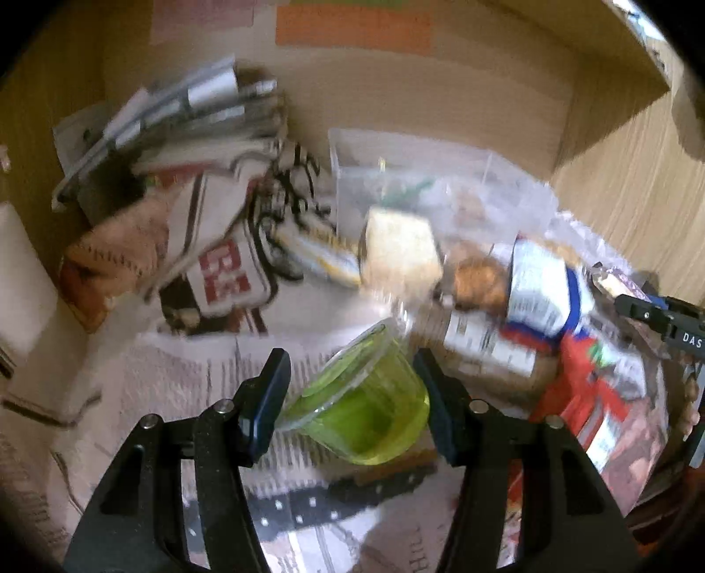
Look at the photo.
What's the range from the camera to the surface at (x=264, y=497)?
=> 9.4 cm.
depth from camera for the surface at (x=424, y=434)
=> Roughly 12.7 cm.
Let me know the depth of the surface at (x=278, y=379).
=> I'd estimate 9.3 cm.
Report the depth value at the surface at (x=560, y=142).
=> Depth: 36.0 cm.
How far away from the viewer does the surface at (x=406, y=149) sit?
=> Depth: 34.6 cm.
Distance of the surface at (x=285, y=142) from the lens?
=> 24.0 cm or so.
